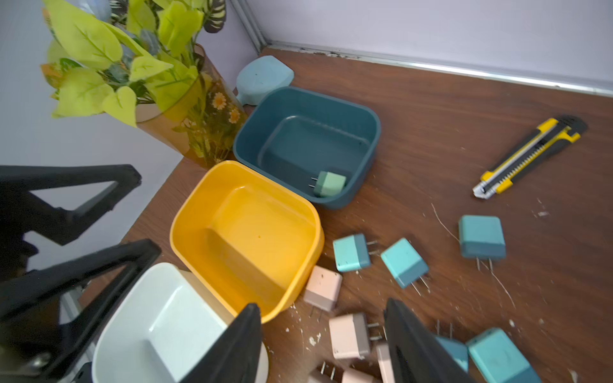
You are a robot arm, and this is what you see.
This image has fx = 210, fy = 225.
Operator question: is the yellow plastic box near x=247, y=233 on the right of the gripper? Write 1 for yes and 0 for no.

0

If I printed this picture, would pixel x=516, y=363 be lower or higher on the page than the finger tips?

In the picture, pixel x=516, y=363 appears lower than the finger tips.

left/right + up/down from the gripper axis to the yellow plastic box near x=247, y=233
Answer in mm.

The alignment correction needed for the yellow plastic box near x=247, y=233 in the gripper frame is 128mm left and 151mm down.

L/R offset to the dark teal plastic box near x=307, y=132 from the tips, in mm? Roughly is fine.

The left-right offset of the dark teal plastic box near x=307, y=132 with respect to the end effector is 21mm left.

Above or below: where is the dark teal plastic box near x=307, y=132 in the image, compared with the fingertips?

In the image, the dark teal plastic box near x=307, y=132 is above the fingertips.

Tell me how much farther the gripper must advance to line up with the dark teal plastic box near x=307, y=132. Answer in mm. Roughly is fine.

Depth-wise, along the approach, the dark teal plastic box near x=307, y=132 lies in front of the fingers by 384mm.

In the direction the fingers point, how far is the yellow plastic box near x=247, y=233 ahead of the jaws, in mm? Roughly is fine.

Counting only the direction the gripper points, the yellow plastic box near x=247, y=233 is ahead of the jaw tips by 258mm.

